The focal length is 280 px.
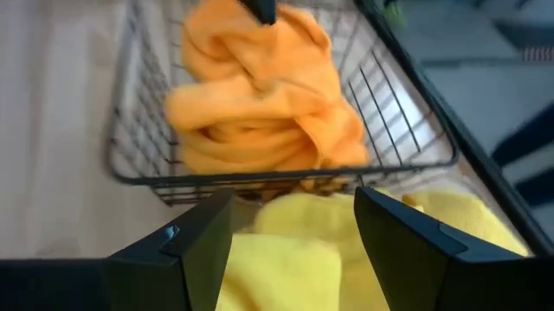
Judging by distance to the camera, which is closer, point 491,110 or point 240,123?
point 240,123

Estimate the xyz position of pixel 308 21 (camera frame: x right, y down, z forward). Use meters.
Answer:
(0.031, -0.128, 0.270)

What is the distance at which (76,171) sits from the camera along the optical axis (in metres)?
0.289

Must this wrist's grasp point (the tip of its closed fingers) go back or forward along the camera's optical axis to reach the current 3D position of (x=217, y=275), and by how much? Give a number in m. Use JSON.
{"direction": "back", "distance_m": 0.026}

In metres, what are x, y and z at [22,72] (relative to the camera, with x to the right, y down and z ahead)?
(-0.306, -0.098, 0.338)

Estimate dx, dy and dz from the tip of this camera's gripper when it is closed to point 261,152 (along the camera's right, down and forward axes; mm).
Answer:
(-22, -20, 126)

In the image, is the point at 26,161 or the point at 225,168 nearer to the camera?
the point at 225,168

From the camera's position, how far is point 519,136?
168.5 cm

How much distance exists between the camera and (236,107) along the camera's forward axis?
0.220 m

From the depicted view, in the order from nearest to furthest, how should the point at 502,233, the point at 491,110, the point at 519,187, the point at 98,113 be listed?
the point at 502,233, the point at 98,113, the point at 519,187, the point at 491,110

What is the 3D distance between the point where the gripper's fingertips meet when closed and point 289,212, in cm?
9.8

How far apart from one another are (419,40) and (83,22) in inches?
85.72

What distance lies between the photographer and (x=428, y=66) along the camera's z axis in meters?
1.879

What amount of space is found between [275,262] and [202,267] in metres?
0.079

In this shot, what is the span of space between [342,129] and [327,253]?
0.122 meters

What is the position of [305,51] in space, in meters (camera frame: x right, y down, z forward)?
(0.027, -0.095, 0.260)

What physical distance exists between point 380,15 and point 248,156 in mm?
448

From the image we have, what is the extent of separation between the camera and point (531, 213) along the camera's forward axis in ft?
1.159

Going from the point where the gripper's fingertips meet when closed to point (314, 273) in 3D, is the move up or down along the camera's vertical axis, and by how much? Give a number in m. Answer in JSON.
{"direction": "down", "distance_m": 0.044}

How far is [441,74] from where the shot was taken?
1861 millimetres

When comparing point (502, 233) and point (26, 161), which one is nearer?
point (502, 233)

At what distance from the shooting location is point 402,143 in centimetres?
37.9

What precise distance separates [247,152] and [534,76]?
267.3 centimetres

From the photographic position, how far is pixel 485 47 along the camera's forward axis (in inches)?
83.23

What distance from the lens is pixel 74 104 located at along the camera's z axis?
0.328 meters

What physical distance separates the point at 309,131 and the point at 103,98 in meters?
0.267

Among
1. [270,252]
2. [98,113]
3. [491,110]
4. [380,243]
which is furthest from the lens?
[491,110]
